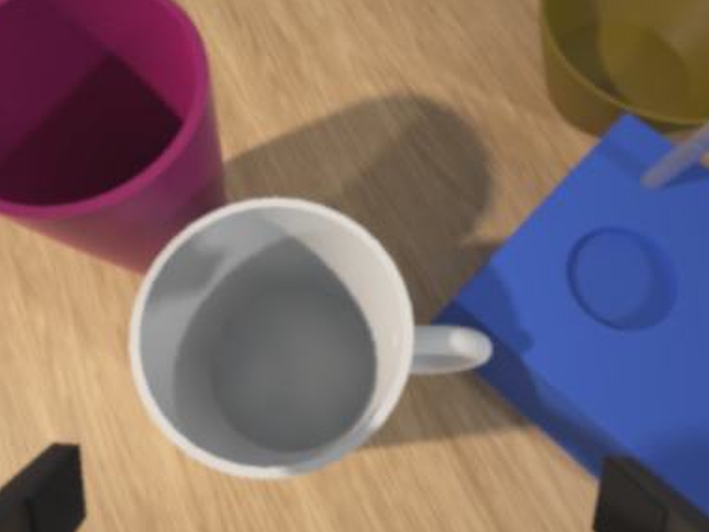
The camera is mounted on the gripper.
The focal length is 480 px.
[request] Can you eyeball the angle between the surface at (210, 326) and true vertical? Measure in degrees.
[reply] 1°
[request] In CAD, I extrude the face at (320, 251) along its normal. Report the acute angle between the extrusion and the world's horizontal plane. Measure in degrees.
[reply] 0°
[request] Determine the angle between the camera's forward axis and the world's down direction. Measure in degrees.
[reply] 19°
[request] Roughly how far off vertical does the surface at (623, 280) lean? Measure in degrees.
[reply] 90°
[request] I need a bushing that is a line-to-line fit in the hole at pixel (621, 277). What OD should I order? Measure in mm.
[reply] 45 mm
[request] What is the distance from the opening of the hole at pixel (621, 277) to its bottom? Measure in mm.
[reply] 6 mm
